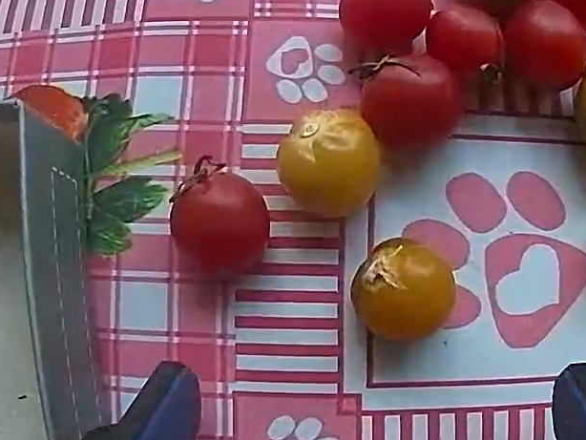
Is the yellow tomato at x=328, y=162 too wide to grasp if the fingers open to 10 mm? Format: JSON
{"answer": true}
Would you say the orange-yellow tomato at x=402, y=289 is narrower than 50 mm? Format: JSON
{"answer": true}
As the frame is displayed, does the yellow tomato at x=328, y=162 sit down or up from the orange-yellow tomato at x=402, y=289? Format: JSON
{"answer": "up"}
